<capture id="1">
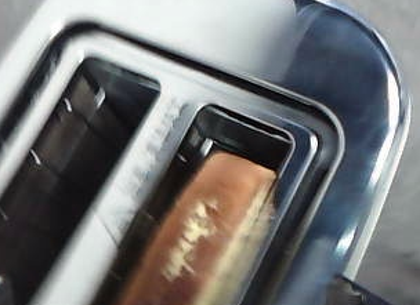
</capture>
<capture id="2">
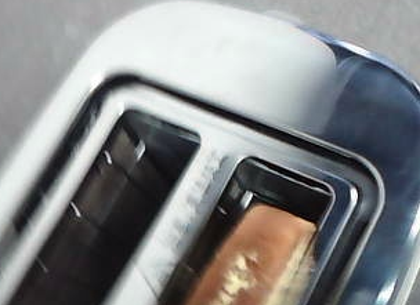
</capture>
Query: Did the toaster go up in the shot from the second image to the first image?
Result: yes
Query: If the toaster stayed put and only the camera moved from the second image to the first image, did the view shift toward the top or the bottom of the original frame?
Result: the bottom
